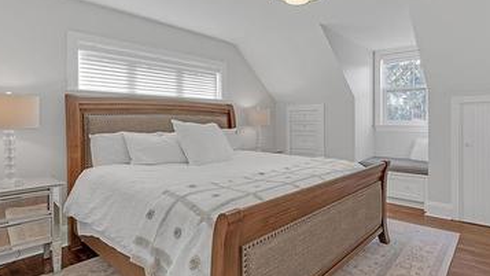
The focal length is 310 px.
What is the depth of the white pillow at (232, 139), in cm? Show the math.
Edge pixels: (230, 128), (234, 150)
Physical span ≈ 28.2 cm
Apparent span = √((234 - 230)² + (150 - 128)²) = 22 px
Distance = focal length × physical span / apparent span = 310 × 28.2 / 22 = 397.4 cm
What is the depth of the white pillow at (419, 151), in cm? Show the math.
Edge pixels: (419, 137), (419, 161)
Physical span ≈ 34.8 cm
Apparent span = 161 - 137 = 24 px
Distance = focal length × physical span / apparent span = 310 × 34.8 / 24 = 449.5 cm
